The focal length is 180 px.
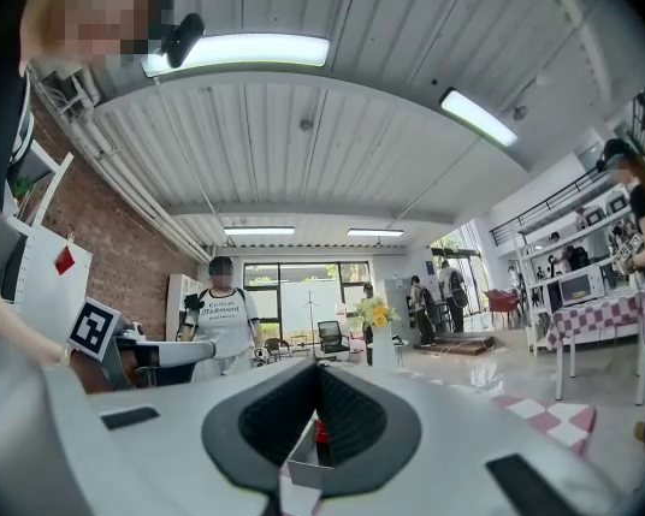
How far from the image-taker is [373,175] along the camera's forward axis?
2541mm

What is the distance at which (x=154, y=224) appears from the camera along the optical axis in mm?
2370

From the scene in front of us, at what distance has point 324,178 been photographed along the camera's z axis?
2547 mm

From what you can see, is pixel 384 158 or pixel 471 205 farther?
pixel 471 205

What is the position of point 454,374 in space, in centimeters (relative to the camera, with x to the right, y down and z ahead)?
(198.6, 171.4, 210.1)

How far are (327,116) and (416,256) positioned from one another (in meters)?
4.71

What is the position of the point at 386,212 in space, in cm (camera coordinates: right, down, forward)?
(123.6, -88.1, 337.4)

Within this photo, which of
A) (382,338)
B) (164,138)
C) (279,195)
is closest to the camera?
(382,338)

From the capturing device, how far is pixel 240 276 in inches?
174.75

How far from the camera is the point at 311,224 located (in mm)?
3849

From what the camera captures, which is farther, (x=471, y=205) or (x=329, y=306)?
(x=329, y=306)

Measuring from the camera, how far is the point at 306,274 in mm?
4741

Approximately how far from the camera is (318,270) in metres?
4.84

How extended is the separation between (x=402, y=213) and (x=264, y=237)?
10.121 ft

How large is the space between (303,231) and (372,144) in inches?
98.29

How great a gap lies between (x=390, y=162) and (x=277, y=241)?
313.6 cm

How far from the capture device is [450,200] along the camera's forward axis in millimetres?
3158

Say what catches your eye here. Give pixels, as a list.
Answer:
- box wall (305, 466)
- bottle (321, 432)
